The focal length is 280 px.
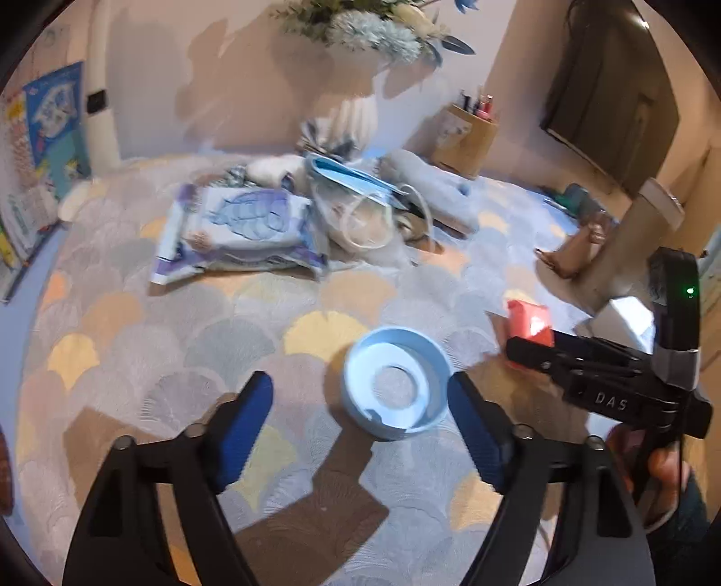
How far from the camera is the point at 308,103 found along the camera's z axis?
0.336m

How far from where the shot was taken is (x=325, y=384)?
156 mm

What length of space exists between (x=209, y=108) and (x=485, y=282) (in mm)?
431

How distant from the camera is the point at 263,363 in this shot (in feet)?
0.511

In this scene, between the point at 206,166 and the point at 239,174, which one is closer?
the point at 239,174

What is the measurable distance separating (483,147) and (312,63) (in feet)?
0.987

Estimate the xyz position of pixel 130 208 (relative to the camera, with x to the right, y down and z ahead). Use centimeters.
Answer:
(-23.7, -9.6, 20.6)

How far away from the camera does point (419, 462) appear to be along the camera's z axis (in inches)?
5.35

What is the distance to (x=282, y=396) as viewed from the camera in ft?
0.479

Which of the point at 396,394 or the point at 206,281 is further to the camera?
the point at 206,281

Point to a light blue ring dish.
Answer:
[397, 383]

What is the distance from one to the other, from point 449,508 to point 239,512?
0.114 meters

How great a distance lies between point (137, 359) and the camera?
5.20 inches

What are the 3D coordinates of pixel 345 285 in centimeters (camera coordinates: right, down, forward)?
(-0.8, -1.1, 20.8)

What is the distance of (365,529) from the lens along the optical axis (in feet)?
0.350

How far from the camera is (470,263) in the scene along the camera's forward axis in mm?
263

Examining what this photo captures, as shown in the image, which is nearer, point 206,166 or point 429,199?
point 429,199

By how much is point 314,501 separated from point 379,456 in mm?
44
